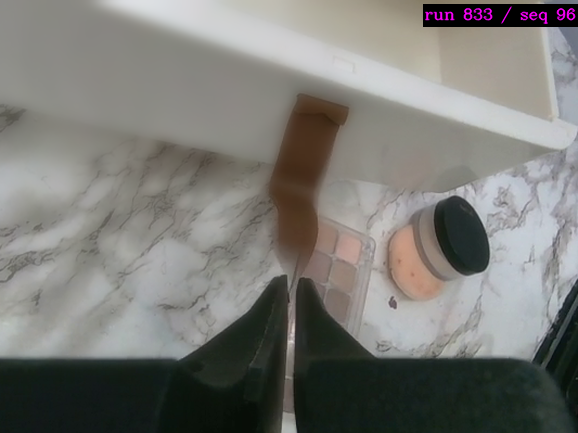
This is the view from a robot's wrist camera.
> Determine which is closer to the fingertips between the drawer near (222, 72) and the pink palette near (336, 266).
drawer
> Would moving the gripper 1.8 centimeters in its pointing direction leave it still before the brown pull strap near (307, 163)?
Yes.
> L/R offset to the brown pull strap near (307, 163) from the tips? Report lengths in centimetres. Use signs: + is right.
+0.5
